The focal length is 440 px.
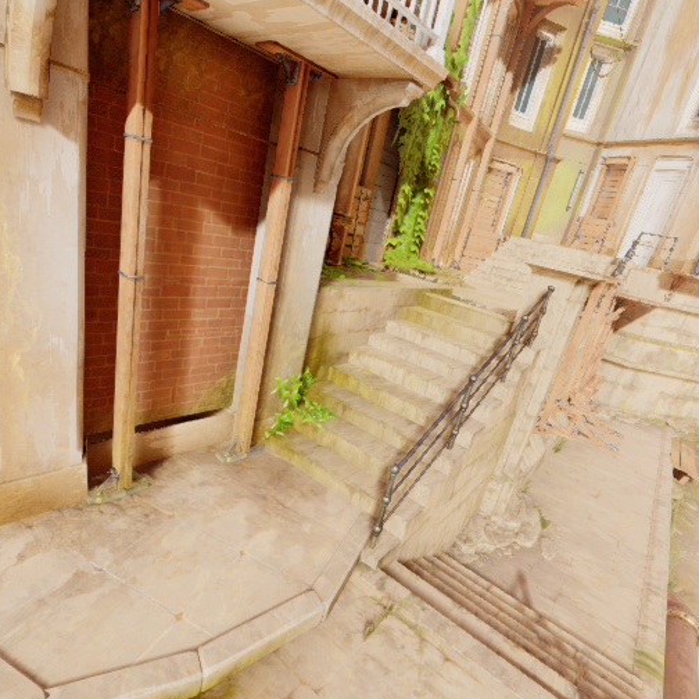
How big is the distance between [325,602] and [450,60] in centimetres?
1224

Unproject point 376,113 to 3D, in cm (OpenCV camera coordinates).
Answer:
(26, -232, 454)

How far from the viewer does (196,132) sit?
4312mm

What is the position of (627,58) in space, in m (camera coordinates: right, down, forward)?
(11.59, -12.05, 19.37)

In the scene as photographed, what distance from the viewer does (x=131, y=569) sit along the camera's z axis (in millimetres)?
3597

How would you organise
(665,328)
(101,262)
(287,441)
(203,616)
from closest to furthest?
(203,616), (101,262), (287,441), (665,328)

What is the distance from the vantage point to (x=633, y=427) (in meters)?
15.0

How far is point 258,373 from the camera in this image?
17.3ft

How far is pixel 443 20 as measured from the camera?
413 cm

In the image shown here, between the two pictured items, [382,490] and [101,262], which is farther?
[382,490]

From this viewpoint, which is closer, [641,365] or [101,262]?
[101,262]

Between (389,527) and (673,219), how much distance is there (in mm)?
18148

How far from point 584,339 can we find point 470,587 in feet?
27.3

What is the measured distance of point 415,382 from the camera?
21.4 ft

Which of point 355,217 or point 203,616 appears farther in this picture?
point 355,217

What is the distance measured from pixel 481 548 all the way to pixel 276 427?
4018mm

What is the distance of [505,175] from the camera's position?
16980mm

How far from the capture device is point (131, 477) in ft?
14.6

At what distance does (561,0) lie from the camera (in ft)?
47.3

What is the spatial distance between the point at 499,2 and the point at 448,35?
356cm

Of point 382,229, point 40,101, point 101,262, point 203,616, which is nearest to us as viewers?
point 40,101

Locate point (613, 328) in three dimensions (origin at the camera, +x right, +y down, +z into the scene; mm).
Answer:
(8964, -688, 15226)

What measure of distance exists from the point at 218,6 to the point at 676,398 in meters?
18.2
